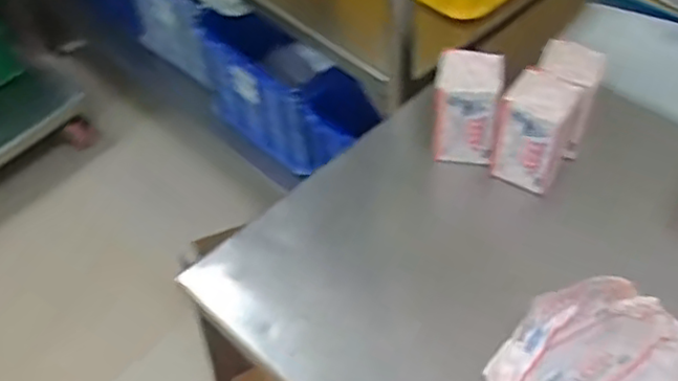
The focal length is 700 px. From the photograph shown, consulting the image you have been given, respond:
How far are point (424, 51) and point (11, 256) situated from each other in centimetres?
149.3

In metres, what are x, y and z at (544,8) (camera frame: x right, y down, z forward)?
(0.314, -0.279, 1.029)

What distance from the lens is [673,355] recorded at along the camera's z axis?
0.63m

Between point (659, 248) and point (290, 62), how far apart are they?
110.5 cm

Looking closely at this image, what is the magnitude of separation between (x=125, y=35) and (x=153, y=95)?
0.607 ft

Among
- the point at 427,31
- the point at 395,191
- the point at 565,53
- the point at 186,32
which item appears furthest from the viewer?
the point at 186,32

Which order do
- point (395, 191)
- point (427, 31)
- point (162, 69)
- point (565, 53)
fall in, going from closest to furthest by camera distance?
point (565, 53), point (395, 191), point (427, 31), point (162, 69)

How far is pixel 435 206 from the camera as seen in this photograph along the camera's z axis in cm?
84.3

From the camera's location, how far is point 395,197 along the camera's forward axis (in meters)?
0.84

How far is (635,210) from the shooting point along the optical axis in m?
0.80

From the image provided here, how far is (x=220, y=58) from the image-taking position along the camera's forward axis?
65.13 inches

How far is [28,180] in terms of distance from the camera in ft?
6.96

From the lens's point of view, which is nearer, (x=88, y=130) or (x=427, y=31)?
(x=427, y=31)

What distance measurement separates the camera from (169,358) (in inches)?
82.91

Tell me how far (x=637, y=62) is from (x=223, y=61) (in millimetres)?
999

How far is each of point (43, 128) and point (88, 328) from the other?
59.1cm

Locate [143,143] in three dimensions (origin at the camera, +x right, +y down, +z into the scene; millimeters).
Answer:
(-526, -128, 1986)

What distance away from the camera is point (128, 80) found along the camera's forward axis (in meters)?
2.14

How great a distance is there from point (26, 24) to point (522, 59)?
1.76 m

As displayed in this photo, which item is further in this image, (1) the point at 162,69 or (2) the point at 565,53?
(1) the point at 162,69

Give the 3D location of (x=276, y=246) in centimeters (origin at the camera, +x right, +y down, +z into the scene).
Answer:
(-6.6, 6.1, 77.5)

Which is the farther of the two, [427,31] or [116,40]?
[116,40]

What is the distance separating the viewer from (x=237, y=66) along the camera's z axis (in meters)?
1.62
